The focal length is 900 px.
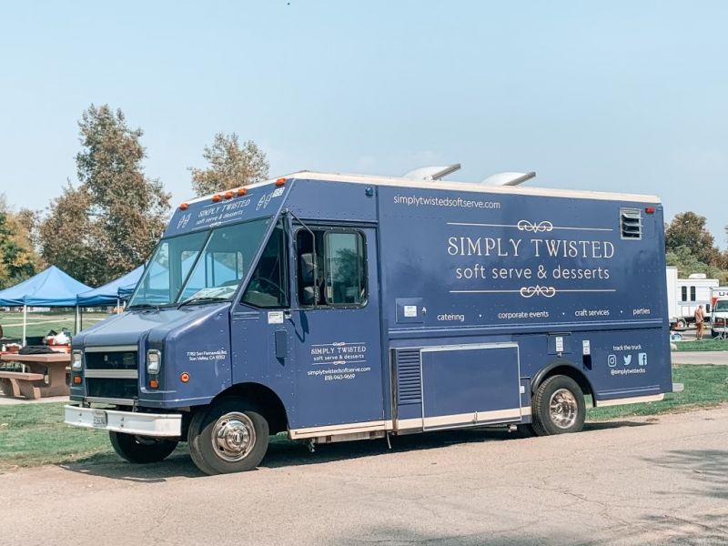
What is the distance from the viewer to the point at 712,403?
15.2 meters

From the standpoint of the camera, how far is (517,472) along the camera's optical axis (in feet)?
28.9

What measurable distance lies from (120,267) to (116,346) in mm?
34611

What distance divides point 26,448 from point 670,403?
407 inches

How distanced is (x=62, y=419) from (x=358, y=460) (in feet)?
20.5

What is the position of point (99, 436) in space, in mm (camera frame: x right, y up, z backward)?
(-3615, -2234, -12312)

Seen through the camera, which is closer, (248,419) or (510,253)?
(248,419)

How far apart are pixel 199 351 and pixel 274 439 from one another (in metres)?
3.66

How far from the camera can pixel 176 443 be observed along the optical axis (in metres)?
10.5

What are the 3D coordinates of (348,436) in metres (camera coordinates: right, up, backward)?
(-0.17, -1.77, -9.76)

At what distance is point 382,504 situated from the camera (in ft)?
24.3

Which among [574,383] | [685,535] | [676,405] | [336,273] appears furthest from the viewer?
[676,405]

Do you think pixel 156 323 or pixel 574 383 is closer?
pixel 156 323

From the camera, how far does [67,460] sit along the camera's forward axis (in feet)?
34.1

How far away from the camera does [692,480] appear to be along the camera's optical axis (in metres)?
8.29

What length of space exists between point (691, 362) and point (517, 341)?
15.5 metres

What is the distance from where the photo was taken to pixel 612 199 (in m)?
12.3

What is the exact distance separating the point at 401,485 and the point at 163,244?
4.31m

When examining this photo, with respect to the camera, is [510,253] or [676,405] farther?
[676,405]

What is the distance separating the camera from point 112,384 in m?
9.23

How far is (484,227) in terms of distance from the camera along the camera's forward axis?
435 inches

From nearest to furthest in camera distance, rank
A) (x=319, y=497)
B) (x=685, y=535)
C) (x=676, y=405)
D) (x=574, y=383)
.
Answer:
(x=685, y=535) < (x=319, y=497) < (x=574, y=383) < (x=676, y=405)

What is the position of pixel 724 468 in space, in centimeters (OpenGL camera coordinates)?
(357, -193, -891)
